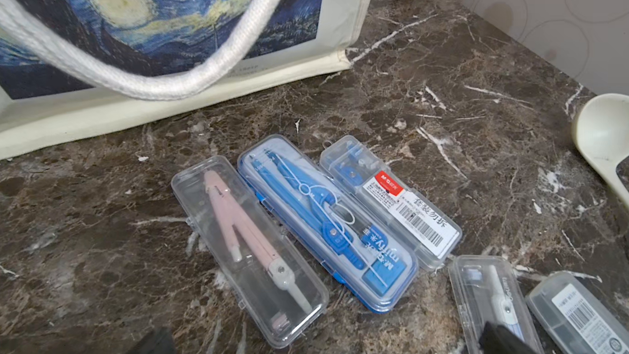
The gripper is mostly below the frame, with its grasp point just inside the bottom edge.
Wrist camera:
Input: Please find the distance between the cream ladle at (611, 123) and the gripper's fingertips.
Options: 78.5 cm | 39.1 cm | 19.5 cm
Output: 39.1 cm
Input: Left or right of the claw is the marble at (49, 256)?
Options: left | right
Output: left
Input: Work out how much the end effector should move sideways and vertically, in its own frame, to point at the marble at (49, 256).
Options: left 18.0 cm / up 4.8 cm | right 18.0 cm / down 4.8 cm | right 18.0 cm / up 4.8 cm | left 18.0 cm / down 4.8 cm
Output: left 18.0 cm / down 4.8 cm
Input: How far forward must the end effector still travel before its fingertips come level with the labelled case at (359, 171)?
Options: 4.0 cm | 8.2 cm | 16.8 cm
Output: 16.8 cm
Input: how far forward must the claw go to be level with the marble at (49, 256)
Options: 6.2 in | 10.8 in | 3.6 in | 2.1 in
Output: 3.6 in
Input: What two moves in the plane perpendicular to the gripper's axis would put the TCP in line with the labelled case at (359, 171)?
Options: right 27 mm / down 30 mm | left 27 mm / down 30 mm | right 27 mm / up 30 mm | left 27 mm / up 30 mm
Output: right 27 mm / down 30 mm
